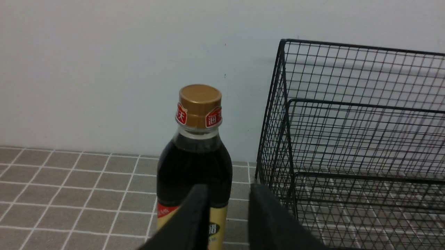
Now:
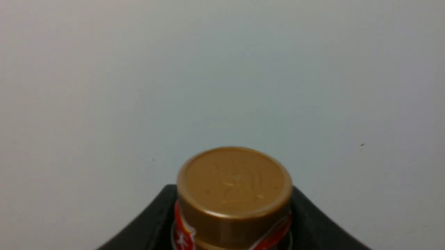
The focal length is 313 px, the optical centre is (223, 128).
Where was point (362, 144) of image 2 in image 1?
out of view
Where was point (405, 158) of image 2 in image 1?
out of view
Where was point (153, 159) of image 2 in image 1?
out of view
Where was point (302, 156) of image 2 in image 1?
out of view
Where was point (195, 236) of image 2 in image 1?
on the gripper
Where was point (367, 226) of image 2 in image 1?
out of view
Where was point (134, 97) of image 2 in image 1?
out of view
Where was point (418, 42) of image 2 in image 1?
out of view
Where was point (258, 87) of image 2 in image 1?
out of view
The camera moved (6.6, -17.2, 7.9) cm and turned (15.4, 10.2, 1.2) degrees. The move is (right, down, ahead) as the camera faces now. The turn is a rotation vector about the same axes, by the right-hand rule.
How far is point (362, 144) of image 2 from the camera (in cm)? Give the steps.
Same point in image 1: out of view, so can't triangulate
Estimated depth ≈ 41.2 cm
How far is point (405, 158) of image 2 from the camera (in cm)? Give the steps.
Same point in image 1: out of view, so can't triangulate
Estimated depth ≈ 43.4 cm
